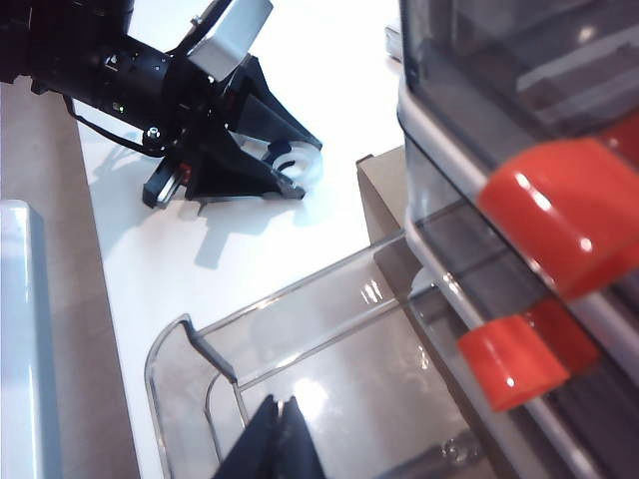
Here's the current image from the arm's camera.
**need distance point (404, 209) to point (288, 128)
(in cm) Just the number.**
17.7

**depth check: point (306, 392) beyond point (586, 414)?**
Yes

**am i right that point (352, 419) is further from camera than point (234, 345)**
Yes

**Point (404, 209) and point (288, 128): which is further from the camera?**
point (288, 128)

**Need depth of point (397, 161) from the camera. (in cm) Just the number.**
23.7

**Work out how far point (586, 414) is from point (306, 392). (in cm) Just the number.**
19.6

**What is the Euclidean distance between point (234, 345) and point (352, 419), in cm? Just the number.**
12.2

